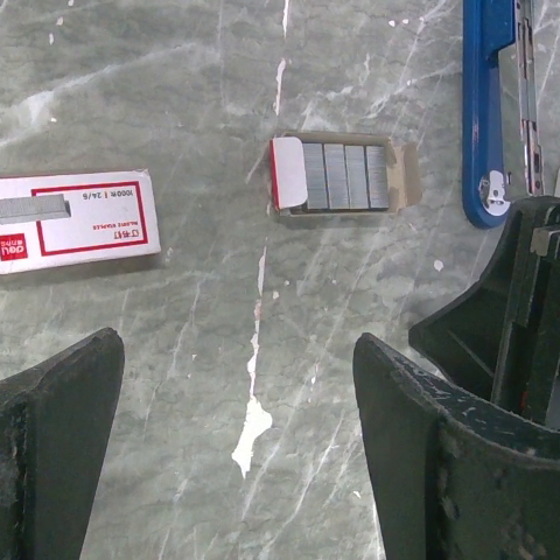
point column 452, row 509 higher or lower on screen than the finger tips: Lower
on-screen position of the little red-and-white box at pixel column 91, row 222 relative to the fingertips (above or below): Above
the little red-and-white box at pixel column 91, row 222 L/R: Left
